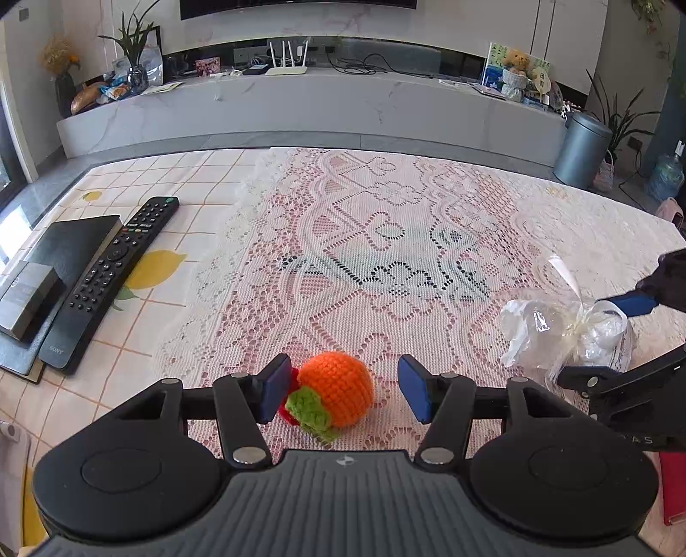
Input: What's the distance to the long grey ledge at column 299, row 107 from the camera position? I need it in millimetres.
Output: It's 1351 mm away.
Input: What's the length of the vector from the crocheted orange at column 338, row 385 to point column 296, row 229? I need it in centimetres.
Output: My estimate is 17.2 cm.
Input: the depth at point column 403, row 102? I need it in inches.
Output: The depth is 51.5 in.
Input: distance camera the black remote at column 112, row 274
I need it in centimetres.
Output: 22.7 cm or so.
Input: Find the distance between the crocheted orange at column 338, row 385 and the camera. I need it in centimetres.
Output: Roughly 15.5 cm.
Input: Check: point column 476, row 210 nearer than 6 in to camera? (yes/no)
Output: No.
